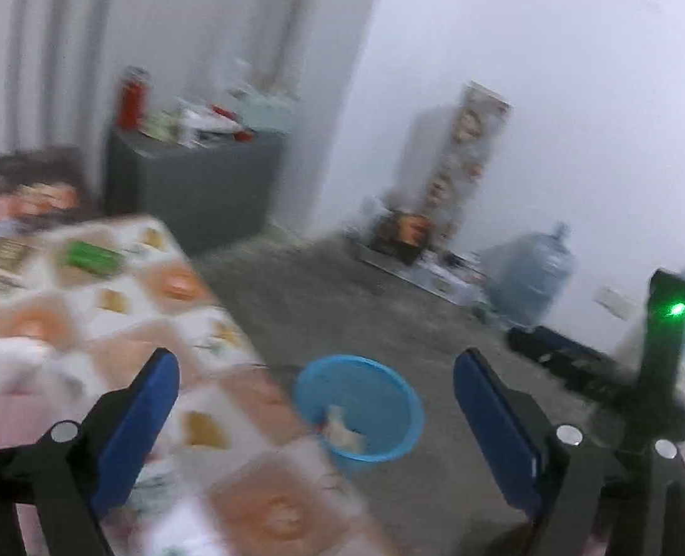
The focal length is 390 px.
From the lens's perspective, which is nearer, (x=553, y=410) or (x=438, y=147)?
(x=553, y=410)

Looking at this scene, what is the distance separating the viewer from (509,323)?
1.477m

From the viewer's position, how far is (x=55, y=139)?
806 millimetres

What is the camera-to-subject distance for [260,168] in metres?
1.247

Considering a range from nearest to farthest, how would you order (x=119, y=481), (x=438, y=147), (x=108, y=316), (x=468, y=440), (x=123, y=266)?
(x=119, y=481)
(x=108, y=316)
(x=123, y=266)
(x=468, y=440)
(x=438, y=147)

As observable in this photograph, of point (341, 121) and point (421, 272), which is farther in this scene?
point (421, 272)

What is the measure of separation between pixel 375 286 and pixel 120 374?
1.175m

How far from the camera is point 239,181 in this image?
47.20 inches

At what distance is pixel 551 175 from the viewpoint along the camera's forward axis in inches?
55.00

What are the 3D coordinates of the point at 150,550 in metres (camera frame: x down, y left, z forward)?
(0.172, 0.113, 0.171)

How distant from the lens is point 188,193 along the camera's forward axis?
1.058m

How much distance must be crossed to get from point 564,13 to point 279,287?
1.597m

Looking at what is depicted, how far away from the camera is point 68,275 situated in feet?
1.293

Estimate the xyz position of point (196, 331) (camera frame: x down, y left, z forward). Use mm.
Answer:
(61, 163, 407)

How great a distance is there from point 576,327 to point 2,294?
1901 millimetres

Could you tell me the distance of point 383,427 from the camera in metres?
0.790

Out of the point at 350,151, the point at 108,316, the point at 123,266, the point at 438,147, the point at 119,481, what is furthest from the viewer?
the point at 438,147

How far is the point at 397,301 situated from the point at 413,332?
16.0 centimetres

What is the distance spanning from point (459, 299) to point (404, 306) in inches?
10.37

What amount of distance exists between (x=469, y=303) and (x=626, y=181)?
0.860 metres

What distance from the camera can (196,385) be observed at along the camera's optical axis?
350 mm

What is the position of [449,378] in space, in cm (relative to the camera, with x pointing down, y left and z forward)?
(32.2, -34.4, 117.2)

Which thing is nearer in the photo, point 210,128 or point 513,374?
point 210,128
